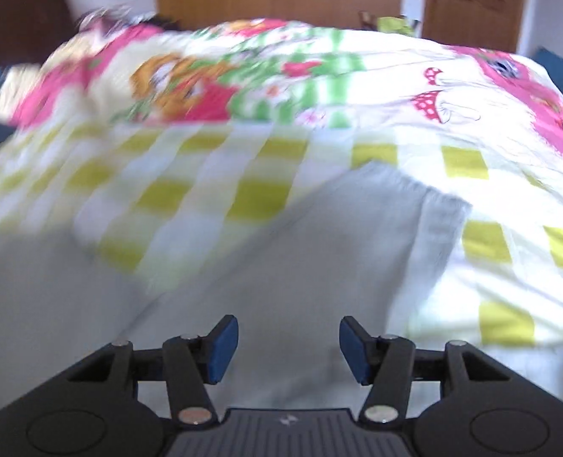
The scene depth at the spot at 502,327 is 0.183 meters.
Along the camera's viewing axis, the spot at 211,236 is 0.272 meters out.
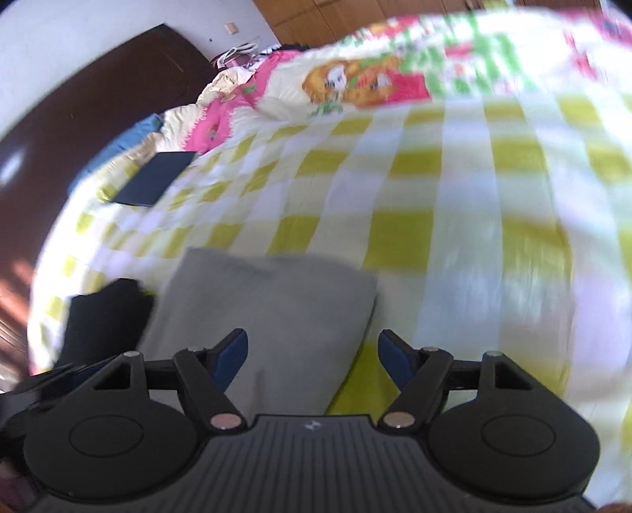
The scene depth at the spot at 123,219 is 0.581 meters.
Along the camera's viewing axis, the spot at 297,212 is 0.304 meters out.
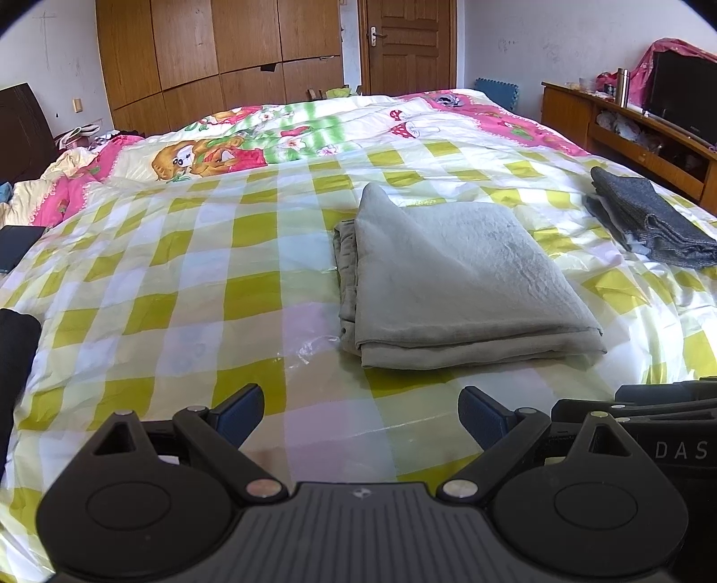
The scene depth at the spot at 239,323 is 0.272 meters.
Along the camera's viewing axis, the spot at 329,205 is 0.417 meters out.
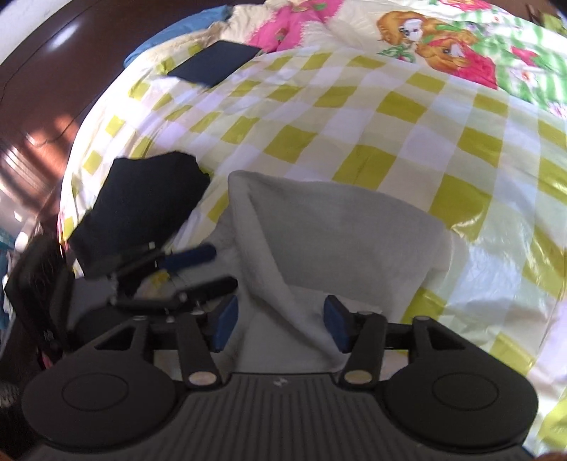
The scene depth at the spot at 158,50 is 0.553 meters.
Along the camera's viewing axis, the spot at 427,331 is 0.075 meters out.
